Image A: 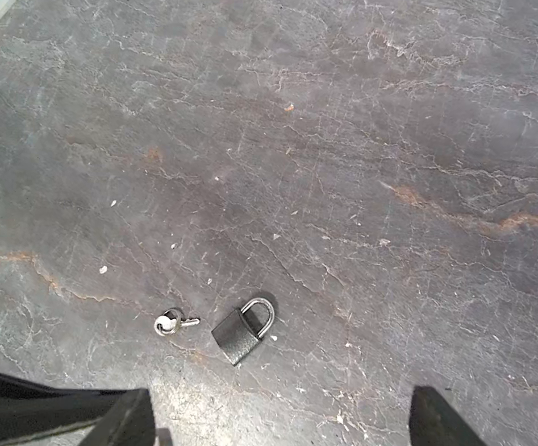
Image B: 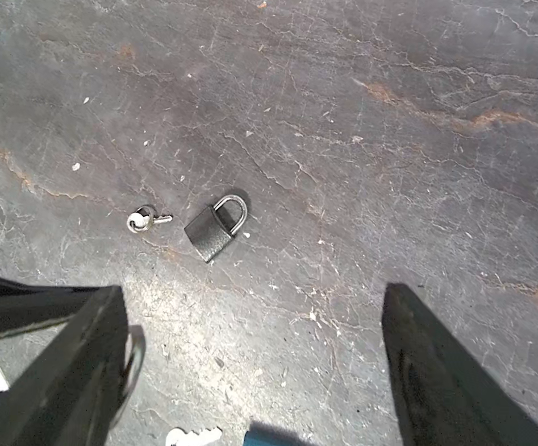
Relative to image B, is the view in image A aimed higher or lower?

higher

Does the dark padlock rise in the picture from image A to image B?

yes

